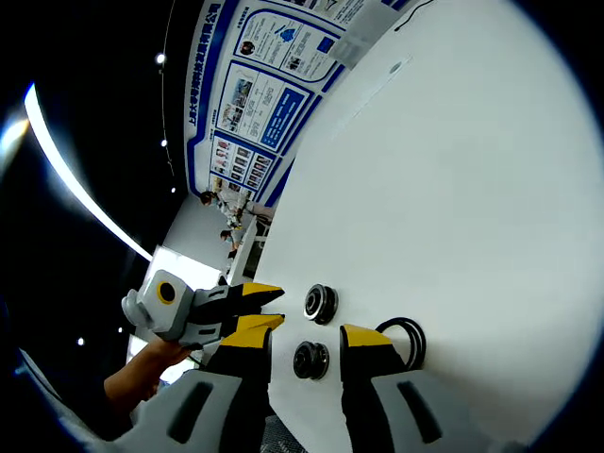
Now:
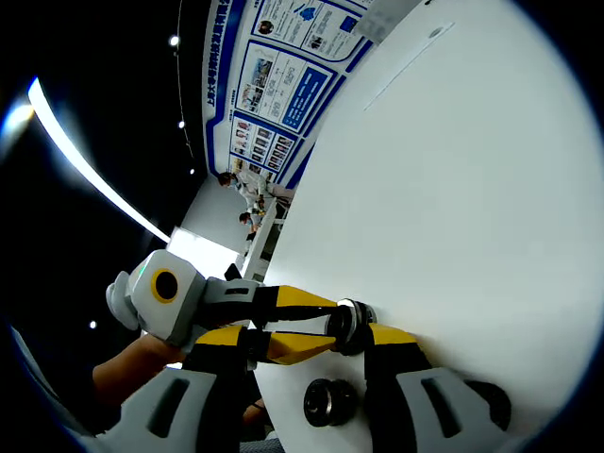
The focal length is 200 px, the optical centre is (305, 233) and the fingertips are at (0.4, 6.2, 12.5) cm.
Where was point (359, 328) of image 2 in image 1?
[327, 305]
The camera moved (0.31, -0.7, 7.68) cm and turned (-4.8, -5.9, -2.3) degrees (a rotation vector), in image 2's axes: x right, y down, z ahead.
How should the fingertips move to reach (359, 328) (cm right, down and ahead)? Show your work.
In image 1: (327, 305)
Lens distortion: too large to triangulate
Depth: about 11.7 cm
Right of the camera: about 3.5 cm
Down from the camera: about 6.2 cm
From the fingertips = (right, down, depth) - fingertips = (3.5, 6.2, 11.7) - (0.4, 6.2, 12.5) = (3.1, 0.0, -0.8) cm
Between the fingers? maybe
